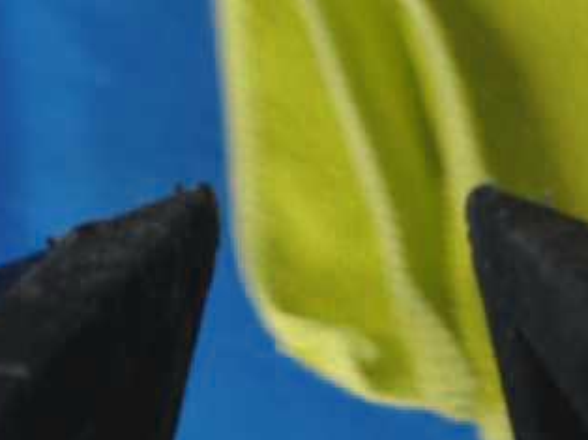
Between pixel (459, 326) and pixel (545, 300), the lens is nearest to pixel (545, 300).
The distance of pixel (545, 300) from pixel (572, 100) is about 0.12 metres.
Relative to the camera, pixel (441, 238) sits at a depth of 0.22 metres.
From where the picture was taken, pixel (306, 229) is about 0.23 metres away.
The depth of pixel (572, 100) is 0.23 metres.
Between pixel (555, 176) and pixel (459, 326), the distance is 0.04 metres.
The segment joining pixel (306, 229) and pixel (441, 238) has a length of 0.03 metres.
